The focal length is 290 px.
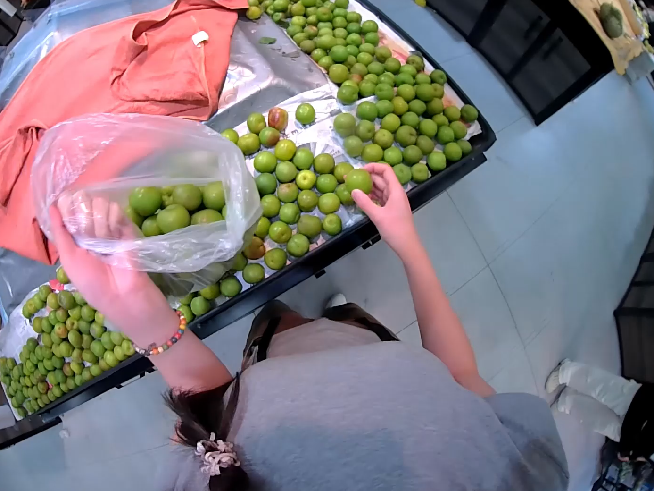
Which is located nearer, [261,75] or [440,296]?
[440,296]

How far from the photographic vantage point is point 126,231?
195 millimetres

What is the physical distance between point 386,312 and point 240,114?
116.8 cm

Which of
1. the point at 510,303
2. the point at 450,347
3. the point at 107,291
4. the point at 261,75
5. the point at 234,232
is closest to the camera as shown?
the point at 107,291

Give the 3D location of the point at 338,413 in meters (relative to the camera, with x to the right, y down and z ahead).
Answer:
(0.011, 0.131, 0.201)

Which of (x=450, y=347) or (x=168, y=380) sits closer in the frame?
(x=168, y=380)

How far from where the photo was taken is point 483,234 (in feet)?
4.79

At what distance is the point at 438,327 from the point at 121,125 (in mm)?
427

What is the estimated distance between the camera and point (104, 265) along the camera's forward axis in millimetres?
178

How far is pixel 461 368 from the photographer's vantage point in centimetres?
35.3

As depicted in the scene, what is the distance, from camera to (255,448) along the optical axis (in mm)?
171

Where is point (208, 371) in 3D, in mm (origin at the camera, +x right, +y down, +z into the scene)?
(-130, 142, 283)

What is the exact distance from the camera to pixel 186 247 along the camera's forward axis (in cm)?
21.9

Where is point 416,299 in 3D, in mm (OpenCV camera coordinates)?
(125, 74, 387)

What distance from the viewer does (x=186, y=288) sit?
0.29m

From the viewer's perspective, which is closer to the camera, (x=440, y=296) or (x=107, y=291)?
(x=107, y=291)

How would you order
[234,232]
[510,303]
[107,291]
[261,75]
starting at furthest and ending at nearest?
1. [510,303]
2. [261,75]
3. [234,232]
4. [107,291]

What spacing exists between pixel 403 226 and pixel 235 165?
226 mm

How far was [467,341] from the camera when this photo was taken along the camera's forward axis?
14.57 inches

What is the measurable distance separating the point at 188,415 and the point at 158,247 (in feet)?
0.45

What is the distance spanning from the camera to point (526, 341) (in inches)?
55.12

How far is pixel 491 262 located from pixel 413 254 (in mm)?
1372

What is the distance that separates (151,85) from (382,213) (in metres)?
0.44
